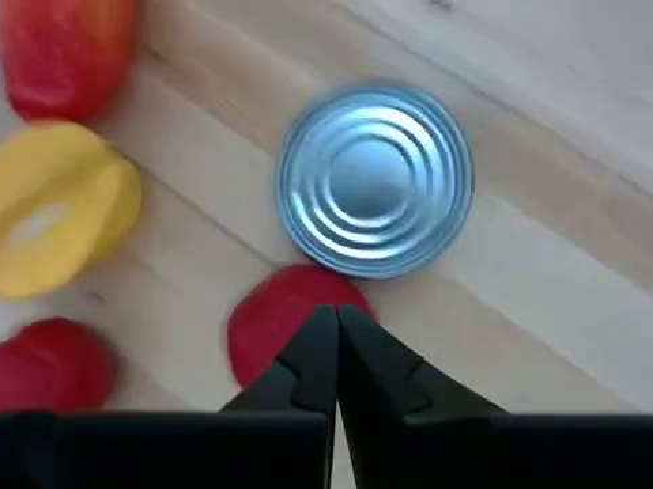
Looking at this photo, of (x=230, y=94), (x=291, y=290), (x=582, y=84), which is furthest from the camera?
(x=230, y=94)

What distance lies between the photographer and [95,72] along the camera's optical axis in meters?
0.200

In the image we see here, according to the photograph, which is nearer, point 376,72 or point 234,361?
point 234,361

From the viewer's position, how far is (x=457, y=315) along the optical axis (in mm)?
214

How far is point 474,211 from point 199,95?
0.491 feet

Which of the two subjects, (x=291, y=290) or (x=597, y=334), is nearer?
(x=291, y=290)

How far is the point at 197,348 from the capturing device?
0.765ft

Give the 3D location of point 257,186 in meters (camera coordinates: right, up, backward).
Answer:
(-0.036, 0.030, -0.224)

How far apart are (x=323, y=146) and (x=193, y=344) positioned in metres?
0.127

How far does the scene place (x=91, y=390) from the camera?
207 mm

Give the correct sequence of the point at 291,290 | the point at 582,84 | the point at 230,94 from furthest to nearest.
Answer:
the point at 230,94, the point at 582,84, the point at 291,290

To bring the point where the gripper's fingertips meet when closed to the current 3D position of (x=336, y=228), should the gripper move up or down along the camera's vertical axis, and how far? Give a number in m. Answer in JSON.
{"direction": "up", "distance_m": 0.025}

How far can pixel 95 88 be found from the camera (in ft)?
0.671

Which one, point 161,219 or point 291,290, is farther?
point 161,219

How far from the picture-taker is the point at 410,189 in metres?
0.183

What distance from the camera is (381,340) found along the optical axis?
0.275 ft

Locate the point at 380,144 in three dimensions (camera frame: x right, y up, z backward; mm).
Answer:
(22, 41, -185)

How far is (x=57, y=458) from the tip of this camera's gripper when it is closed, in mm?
79

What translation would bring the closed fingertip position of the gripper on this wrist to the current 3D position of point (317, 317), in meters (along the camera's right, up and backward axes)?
(-0.004, 0.003, 0.013)

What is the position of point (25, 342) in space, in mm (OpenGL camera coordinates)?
(-142, -46, -195)

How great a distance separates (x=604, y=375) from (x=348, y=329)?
0.569 feet

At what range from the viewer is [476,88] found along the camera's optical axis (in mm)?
208

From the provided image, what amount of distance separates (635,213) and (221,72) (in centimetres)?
20.5

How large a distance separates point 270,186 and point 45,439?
195 millimetres

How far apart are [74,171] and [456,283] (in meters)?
0.184

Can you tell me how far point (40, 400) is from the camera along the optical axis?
0.190 meters

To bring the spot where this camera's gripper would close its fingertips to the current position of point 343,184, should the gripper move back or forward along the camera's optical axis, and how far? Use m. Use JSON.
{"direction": "forward", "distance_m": 0.078}
